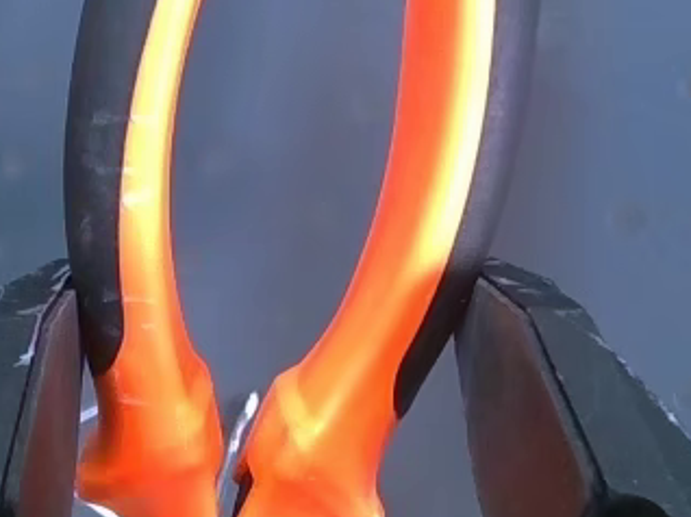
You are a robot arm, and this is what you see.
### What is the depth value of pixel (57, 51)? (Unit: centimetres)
Estimated at 19.2 centimetres.

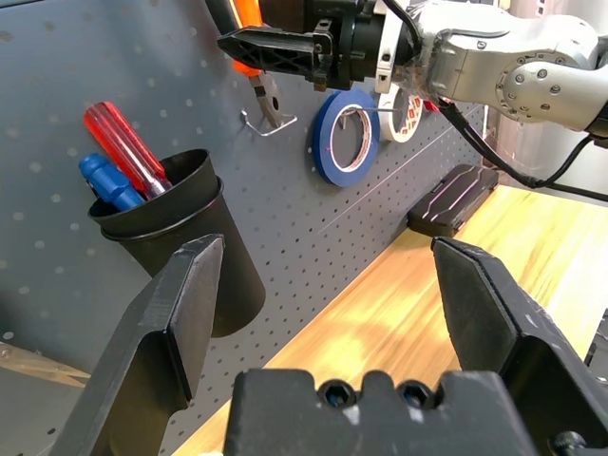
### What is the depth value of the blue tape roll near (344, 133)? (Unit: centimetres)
Estimated at 46.2 centimetres.

